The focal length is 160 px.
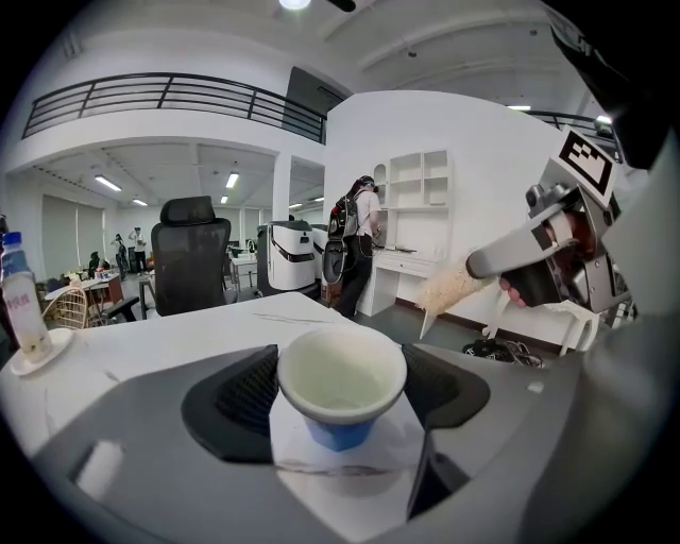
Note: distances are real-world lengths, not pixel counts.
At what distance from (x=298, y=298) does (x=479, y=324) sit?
2.047 m

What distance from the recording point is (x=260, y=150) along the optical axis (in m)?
2.174

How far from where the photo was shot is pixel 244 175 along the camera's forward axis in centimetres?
349.5

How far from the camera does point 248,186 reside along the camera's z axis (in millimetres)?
4202

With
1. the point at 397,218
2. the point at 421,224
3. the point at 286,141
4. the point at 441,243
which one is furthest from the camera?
the point at 286,141

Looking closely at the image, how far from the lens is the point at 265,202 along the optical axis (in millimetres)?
5128

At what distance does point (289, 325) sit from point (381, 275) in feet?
5.313

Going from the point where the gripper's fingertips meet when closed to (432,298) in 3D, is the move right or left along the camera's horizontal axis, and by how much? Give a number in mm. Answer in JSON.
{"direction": "right", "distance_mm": 86}

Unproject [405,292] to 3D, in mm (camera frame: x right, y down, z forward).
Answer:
(920, 324, 2102)

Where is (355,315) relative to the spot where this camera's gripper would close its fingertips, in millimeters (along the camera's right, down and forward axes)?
(190, 487, 1730)

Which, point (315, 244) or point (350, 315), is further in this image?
point (315, 244)

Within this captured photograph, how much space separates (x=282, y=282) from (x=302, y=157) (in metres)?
2.352

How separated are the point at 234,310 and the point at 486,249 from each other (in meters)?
0.403

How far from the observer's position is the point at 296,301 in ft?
1.194

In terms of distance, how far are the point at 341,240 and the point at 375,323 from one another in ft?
3.129

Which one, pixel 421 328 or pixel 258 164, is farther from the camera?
pixel 258 164

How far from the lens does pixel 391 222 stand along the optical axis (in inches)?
76.04

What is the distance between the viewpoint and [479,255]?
111 millimetres

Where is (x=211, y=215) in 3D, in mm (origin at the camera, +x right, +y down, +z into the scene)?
(-738, -317, 766)

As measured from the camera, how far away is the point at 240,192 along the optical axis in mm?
4483

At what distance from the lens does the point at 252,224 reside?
5213 millimetres

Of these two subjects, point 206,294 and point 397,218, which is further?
point 397,218

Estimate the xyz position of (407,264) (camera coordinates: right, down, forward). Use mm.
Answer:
(632, -49, 1403)

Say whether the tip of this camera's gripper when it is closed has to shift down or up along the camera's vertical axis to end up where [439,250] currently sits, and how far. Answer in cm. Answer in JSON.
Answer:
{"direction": "up", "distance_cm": 24.9}

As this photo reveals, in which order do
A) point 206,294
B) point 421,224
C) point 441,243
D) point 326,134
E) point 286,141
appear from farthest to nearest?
point 326,134 → point 286,141 → point 421,224 → point 441,243 → point 206,294

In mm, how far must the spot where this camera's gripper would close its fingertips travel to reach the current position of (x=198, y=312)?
337

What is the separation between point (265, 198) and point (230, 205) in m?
1.301
